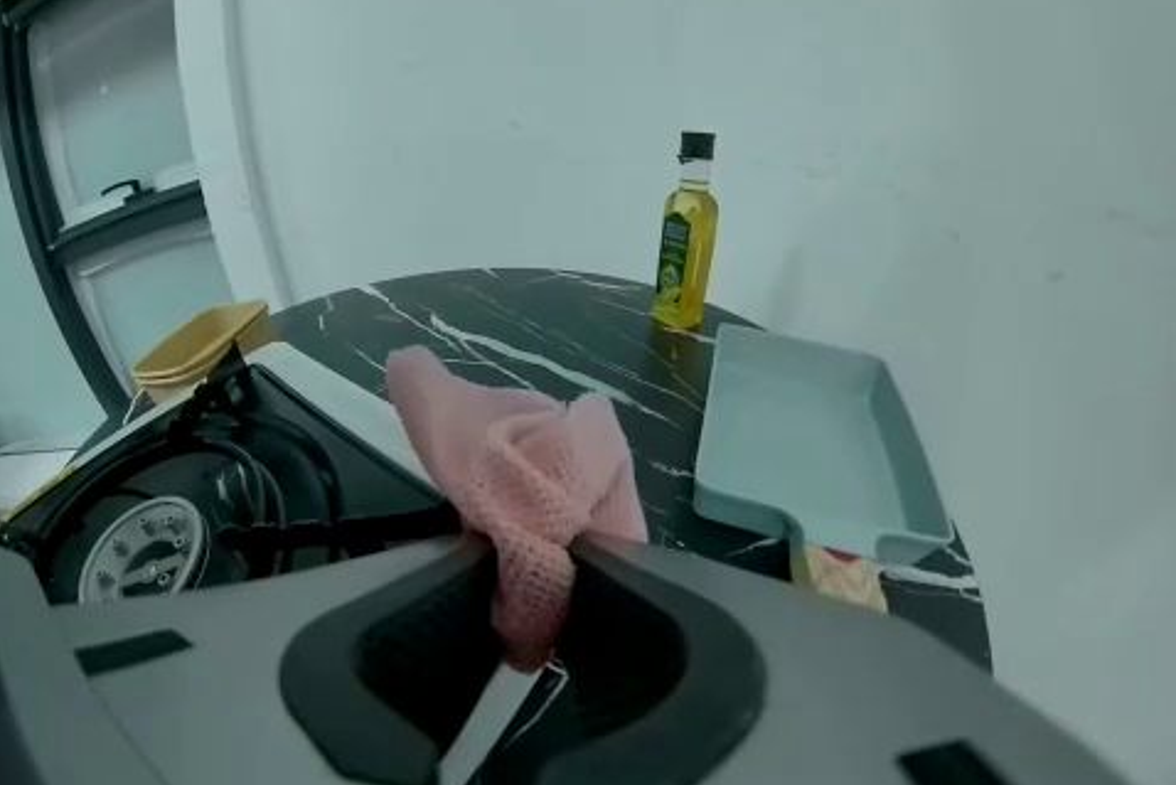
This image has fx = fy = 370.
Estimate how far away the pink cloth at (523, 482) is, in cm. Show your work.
Actual size: about 5.2 cm
Edges: (457, 513), (623, 438)
Size in the image = sqrt((623 - 457)^2 + (513 - 438)^2) = 182 px
Distance = focal length * actual size / size in the image = 370 * 5.2 / 182 = 10.6 cm
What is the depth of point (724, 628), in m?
0.053
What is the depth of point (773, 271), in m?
0.592
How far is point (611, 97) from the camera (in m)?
0.704
